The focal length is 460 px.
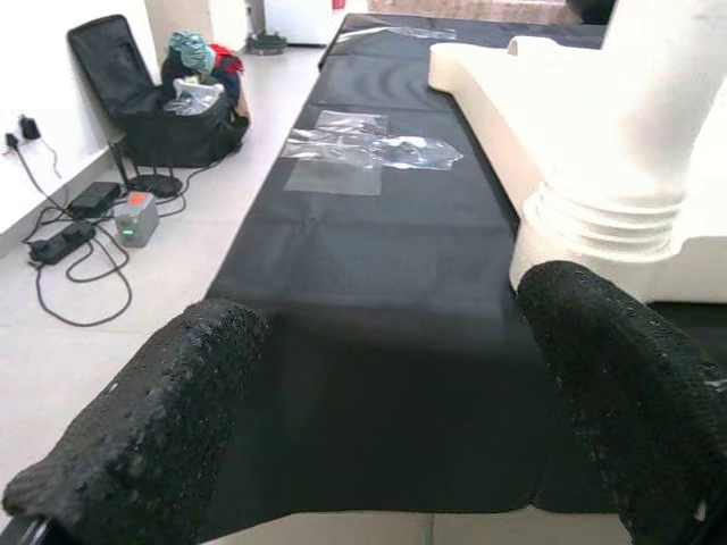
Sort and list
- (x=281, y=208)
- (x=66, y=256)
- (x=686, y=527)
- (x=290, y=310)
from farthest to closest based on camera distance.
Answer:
1. (x=66, y=256)
2. (x=281, y=208)
3. (x=290, y=310)
4. (x=686, y=527)

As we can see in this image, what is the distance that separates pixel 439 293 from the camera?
0.24 meters

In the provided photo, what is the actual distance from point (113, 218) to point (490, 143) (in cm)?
137.4

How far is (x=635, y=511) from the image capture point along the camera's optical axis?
6.7 centimetres

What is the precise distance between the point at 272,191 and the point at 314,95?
0.22 m

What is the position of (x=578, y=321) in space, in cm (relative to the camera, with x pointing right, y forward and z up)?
(3.8, 8.2, -0.9)

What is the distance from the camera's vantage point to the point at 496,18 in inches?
44.97

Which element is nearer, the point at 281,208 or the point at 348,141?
the point at 281,208

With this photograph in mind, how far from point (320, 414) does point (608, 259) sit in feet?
0.51

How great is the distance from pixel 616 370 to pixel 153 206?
4.984 ft

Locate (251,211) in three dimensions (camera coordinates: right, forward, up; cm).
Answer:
(-7.1, 29.3, 3.8)

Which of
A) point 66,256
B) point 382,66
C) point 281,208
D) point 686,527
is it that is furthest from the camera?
point 66,256

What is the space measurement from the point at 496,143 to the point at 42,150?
5.042 ft

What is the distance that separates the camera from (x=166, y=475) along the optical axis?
0.200 ft

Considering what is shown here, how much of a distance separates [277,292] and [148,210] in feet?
4.29

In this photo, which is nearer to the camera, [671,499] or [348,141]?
[671,499]

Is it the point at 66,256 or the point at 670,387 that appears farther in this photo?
the point at 66,256

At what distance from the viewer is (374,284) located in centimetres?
24.2

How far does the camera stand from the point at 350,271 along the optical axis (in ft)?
0.81

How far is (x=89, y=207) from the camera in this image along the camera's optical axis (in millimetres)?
1427

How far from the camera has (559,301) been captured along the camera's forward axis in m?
0.09

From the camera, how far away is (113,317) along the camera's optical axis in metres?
1.12

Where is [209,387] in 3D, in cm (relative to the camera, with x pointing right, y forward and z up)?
(-2.5, 7.4, -1.9)
